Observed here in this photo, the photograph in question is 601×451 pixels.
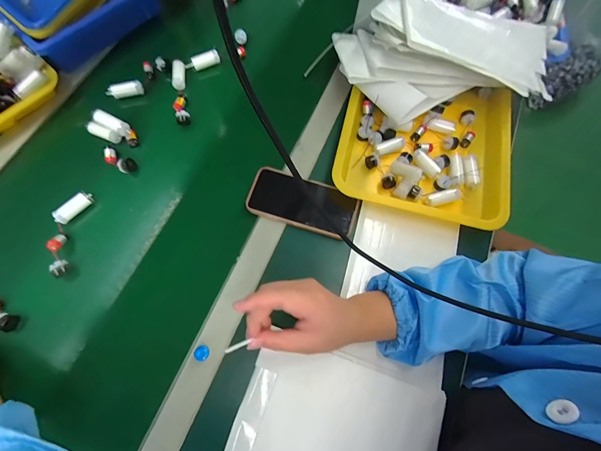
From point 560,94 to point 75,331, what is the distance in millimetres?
2053

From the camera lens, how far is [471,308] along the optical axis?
27.8cm

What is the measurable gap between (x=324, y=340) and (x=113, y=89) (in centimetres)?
53.3

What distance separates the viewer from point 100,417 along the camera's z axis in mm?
406

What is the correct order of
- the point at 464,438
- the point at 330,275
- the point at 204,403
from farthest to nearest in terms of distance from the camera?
the point at 330,275 → the point at 204,403 → the point at 464,438

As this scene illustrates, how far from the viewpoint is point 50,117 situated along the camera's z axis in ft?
1.675

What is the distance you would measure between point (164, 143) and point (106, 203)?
0.133 meters

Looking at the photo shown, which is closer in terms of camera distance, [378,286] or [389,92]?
[378,286]

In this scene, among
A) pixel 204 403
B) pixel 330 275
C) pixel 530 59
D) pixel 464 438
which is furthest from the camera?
pixel 530 59

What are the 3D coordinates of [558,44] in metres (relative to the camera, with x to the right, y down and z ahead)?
(0.467, -0.327, 0.540)

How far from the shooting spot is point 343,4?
578 millimetres

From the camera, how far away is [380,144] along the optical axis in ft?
1.565

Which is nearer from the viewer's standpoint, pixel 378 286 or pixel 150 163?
pixel 378 286

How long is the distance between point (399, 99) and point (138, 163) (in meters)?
0.429

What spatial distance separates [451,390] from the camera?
1.311 ft

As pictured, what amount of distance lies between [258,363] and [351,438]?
0.143m

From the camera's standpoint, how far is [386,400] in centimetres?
37.3

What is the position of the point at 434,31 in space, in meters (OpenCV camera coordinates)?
(0.220, -0.318, 0.490)

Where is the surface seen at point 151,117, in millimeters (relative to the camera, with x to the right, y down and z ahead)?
(-260, -188, 522)

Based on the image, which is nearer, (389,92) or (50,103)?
(389,92)

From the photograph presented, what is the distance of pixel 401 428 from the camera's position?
36.6cm

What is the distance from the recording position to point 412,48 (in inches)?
17.01

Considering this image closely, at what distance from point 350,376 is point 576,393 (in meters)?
0.220
